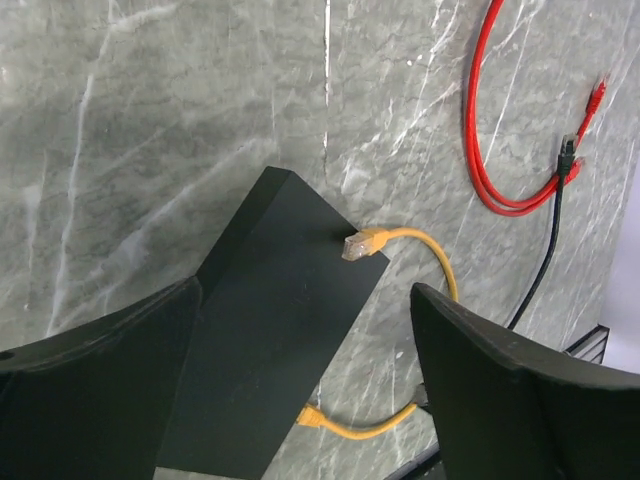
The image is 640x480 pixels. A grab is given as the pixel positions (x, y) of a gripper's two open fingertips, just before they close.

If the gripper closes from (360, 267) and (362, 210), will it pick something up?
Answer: Yes

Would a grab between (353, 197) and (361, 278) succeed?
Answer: Yes

